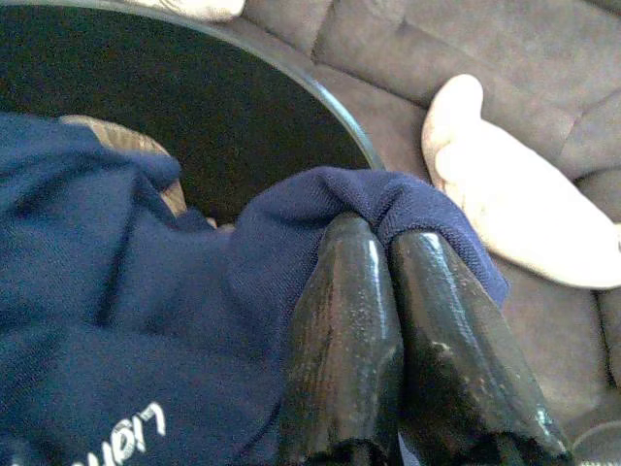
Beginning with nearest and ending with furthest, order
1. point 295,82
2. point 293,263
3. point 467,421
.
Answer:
point 467,421 < point 293,263 < point 295,82

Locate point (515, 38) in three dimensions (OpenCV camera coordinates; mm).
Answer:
(337, -316, 642)

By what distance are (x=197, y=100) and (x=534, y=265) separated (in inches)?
21.44

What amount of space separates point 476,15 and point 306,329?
0.726 m

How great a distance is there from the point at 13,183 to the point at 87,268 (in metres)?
0.044

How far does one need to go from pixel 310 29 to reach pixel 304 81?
1.870 ft

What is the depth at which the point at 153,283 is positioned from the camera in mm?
162

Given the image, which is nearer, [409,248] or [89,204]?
[409,248]

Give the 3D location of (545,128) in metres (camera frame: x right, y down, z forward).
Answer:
(0.445, -0.192, 0.739)

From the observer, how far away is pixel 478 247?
8.3 centimetres

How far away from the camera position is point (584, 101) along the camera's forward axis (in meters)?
0.691

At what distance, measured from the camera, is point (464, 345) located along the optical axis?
0.184 feet

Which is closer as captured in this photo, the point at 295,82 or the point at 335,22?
the point at 295,82

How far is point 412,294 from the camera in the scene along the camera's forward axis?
0.064m

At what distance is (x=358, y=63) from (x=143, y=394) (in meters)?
0.726

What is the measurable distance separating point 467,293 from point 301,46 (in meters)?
0.753

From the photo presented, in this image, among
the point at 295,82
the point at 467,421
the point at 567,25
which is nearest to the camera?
the point at 467,421

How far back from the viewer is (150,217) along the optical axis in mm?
198

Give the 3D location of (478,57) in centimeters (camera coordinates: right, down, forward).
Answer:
(29.0, -29.7, 67.2)

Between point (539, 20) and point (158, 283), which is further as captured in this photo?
point (539, 20)

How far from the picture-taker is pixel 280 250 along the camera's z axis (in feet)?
0.364

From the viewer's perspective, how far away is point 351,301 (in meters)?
0.062

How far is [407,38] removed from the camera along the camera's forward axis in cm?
67.7
